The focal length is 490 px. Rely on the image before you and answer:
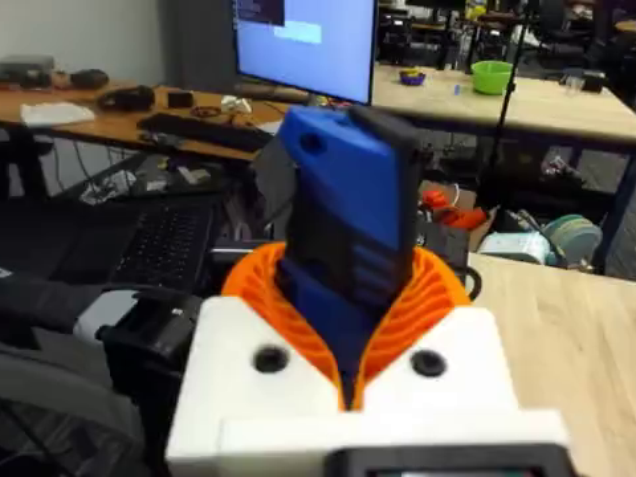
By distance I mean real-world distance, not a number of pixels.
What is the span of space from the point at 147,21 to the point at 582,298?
356.8cm

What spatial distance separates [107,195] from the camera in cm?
323.4

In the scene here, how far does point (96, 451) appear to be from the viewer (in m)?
1.50

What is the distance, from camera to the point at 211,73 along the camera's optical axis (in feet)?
11.69

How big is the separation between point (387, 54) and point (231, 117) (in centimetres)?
205.0

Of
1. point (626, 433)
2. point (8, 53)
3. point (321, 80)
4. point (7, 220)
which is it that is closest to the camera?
point (626, 433)

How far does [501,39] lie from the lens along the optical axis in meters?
3.36

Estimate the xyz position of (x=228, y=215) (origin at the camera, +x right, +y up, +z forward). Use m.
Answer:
(-0.179, 0.047, 0.978)

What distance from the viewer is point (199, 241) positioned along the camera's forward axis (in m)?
0.88

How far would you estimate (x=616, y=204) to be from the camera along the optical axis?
8.444 ft

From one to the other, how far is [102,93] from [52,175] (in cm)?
109.1

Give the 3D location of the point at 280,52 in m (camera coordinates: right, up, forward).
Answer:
(-0.136, 0.676, 1.752)

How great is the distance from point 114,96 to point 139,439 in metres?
1.85

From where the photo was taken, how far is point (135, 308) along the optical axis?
403 mm

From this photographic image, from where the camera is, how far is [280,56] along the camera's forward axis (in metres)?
1.76

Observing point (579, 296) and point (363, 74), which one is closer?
point (579, 296)

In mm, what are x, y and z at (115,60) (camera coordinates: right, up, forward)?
(-1319, 1168, 3192)

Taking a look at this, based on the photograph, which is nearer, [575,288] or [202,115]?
[575,288]

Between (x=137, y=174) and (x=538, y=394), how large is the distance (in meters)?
3.38

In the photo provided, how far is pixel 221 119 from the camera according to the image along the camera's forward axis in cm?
194.7

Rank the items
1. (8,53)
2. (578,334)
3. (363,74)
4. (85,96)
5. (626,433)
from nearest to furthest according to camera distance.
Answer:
(626,433), (578,334), (363,74), (85,96), (8,53)

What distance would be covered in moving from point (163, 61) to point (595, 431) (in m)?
3.86
